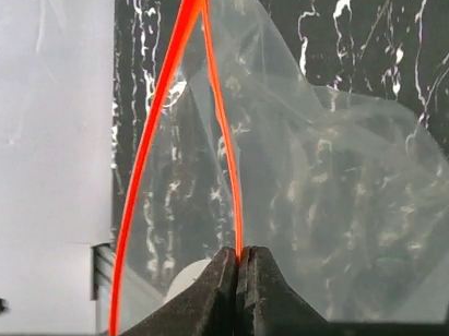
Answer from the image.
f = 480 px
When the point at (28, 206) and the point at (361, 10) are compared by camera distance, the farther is the point at (28, 206).
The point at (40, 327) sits 72.7 cm from the camera.
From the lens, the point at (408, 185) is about 32.5 cm away.
